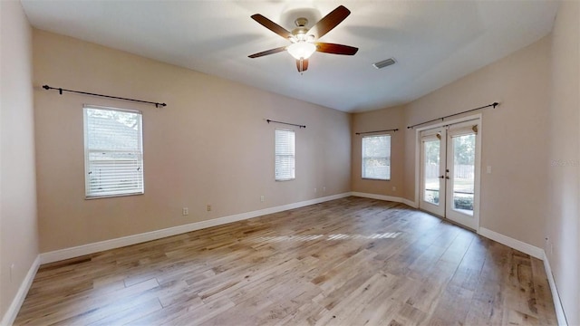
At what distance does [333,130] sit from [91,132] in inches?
216

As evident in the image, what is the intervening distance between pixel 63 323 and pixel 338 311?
2.17m

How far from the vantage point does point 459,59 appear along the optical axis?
3.40 metres

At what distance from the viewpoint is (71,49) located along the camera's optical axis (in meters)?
2.89

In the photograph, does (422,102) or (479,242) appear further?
(422,102)

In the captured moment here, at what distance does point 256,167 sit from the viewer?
16.0 ft

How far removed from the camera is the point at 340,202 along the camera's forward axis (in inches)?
250

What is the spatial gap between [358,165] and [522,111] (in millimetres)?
4360

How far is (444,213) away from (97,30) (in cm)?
645

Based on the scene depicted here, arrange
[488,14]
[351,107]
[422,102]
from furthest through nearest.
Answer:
[351,107] → [422,102] → [488,14]

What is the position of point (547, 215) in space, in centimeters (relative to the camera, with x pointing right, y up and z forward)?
(300, -61, 262)

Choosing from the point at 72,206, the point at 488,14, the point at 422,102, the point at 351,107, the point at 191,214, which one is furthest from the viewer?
the point at 351,107

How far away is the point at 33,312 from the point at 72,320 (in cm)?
40

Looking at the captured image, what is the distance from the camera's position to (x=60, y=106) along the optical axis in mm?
2826

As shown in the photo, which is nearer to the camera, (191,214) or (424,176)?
(191,214)

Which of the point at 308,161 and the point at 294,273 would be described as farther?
the point at 308,161

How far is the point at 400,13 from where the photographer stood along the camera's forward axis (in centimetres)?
235

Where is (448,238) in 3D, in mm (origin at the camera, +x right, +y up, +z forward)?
(2487, -1190, 3549)

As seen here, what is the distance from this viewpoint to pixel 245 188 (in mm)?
4707

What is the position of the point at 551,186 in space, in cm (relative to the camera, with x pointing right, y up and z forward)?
(289, -26, 249)

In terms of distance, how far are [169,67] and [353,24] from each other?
9.51ft

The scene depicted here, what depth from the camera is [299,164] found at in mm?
5852

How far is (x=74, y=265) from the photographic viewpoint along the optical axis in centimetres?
267
